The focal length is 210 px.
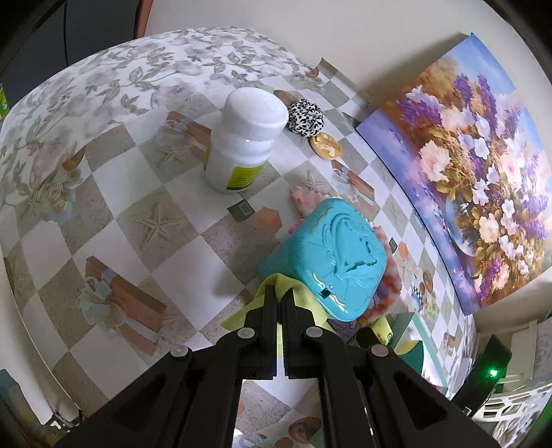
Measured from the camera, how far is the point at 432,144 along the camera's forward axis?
11.59 inches

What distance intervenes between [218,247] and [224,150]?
0.091 m

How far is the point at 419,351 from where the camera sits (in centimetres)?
22.7

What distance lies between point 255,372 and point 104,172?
233 millimetres

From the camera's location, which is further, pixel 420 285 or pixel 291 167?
pixel 420 285

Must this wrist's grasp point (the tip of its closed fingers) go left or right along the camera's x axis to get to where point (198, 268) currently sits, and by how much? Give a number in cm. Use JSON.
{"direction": "left", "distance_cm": 7.0}

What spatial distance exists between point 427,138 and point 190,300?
45.8 cm

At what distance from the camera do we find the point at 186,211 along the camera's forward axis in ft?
0.639

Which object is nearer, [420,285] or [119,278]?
[119,278]

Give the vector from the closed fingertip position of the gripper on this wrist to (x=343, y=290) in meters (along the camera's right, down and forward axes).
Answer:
(0.047, 0.002, 0.007)

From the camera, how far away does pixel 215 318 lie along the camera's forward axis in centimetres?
17.6

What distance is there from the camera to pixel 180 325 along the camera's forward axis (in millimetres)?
162

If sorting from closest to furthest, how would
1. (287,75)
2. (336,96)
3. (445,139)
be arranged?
1. (445,139)
2. (287,75)
3. (336,96)

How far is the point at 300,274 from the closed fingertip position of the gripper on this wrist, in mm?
20

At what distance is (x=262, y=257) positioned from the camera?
8.39 inches

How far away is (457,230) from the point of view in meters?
0.333

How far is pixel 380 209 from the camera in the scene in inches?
12.48

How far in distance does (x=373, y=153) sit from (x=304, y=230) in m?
0.333

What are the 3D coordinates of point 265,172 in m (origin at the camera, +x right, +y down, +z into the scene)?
(-0.011, -0.077, 0.246)

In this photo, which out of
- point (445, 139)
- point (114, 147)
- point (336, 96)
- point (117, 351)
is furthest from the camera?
point (336, 96)

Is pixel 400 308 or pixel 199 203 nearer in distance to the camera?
pixel 199 203

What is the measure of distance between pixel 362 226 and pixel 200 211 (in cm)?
15.1

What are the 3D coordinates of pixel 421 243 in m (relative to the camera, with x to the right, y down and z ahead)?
(0.291, 0.014, 0.350)

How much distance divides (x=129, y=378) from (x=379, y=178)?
1.504 feet

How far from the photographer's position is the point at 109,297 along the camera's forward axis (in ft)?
0.460

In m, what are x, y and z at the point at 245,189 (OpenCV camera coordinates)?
(-0.031, -0.050, 0.217)

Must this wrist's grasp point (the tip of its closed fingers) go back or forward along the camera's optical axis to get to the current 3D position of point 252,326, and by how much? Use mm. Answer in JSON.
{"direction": "back", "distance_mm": 45}
